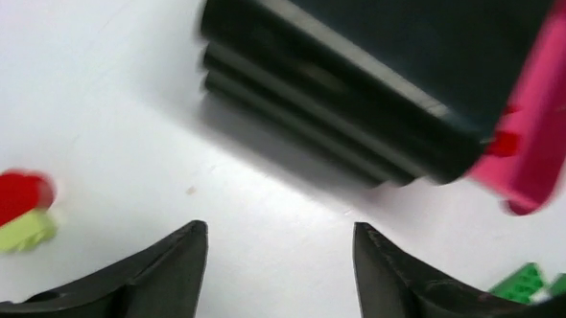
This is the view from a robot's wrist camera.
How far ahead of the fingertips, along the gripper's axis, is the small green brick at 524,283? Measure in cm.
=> 10.5
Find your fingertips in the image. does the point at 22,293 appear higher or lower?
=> lower
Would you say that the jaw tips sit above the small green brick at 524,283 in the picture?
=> yes
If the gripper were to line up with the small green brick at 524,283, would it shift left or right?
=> right
